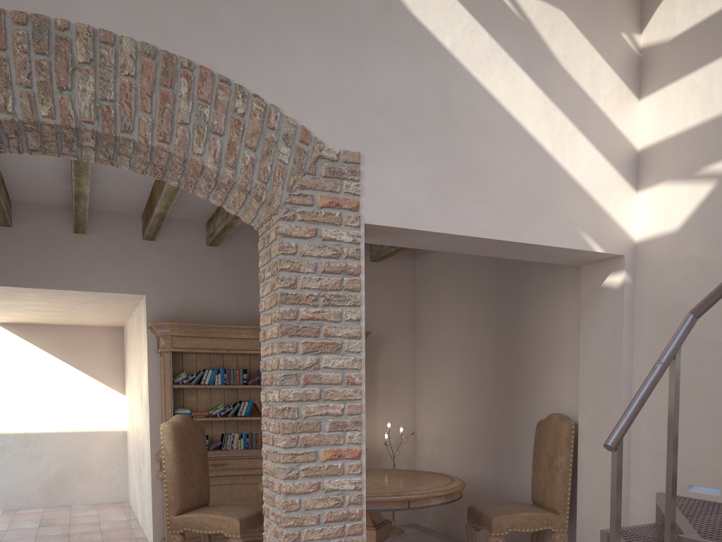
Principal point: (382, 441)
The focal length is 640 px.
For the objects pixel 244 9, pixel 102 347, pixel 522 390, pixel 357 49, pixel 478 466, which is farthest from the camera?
pixel 102 347

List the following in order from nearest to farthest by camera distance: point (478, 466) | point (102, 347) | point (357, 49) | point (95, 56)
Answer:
point (95, 56)
point (357, 49)
point (478, 466)
point (102, 347)

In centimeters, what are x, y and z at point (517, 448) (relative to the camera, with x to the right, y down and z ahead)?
(110, 5, 521)

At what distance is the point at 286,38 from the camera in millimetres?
3011

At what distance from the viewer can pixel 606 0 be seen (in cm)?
382

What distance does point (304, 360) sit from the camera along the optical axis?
10.3 feet

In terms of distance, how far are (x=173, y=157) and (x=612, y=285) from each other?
2732 mm

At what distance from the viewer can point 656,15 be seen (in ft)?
12.6

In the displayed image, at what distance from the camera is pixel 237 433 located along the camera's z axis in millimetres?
5896

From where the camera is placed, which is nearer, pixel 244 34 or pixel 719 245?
pixel 244 34

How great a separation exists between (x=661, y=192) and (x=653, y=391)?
47.1 inches

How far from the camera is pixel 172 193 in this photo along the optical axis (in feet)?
13.8

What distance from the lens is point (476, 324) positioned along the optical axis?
5674 millimetres

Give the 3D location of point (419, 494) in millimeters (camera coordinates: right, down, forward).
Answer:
(241, 339, 4131)

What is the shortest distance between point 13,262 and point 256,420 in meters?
2.32

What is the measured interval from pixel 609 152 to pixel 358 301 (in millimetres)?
1955

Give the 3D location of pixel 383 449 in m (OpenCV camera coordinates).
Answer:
(0.01, 0.08, 6.60)

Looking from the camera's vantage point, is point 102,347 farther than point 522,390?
Yes

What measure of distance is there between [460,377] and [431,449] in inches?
35.1

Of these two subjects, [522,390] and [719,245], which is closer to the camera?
[719,245]

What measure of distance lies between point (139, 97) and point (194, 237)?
3.00 m

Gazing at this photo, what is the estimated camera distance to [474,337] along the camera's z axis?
5703 mm

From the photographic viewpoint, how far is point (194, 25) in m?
2.83
